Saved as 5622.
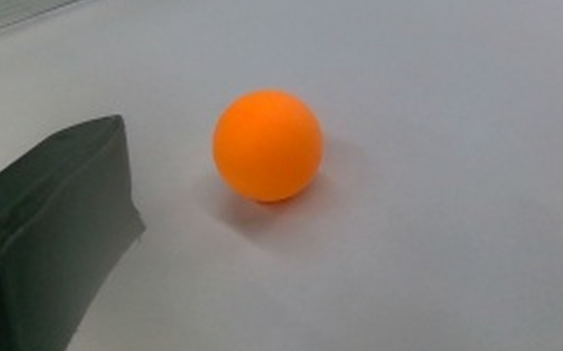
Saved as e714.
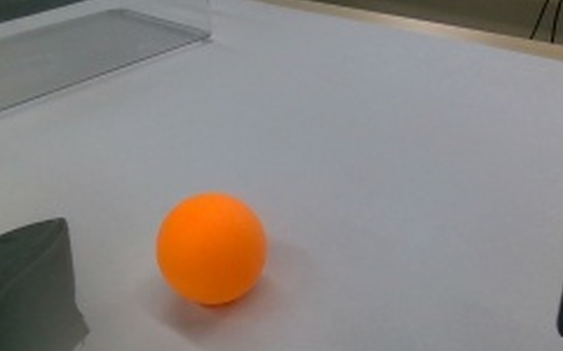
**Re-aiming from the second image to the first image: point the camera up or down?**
down

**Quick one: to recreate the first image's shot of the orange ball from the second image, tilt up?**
no

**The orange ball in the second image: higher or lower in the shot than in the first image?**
lower

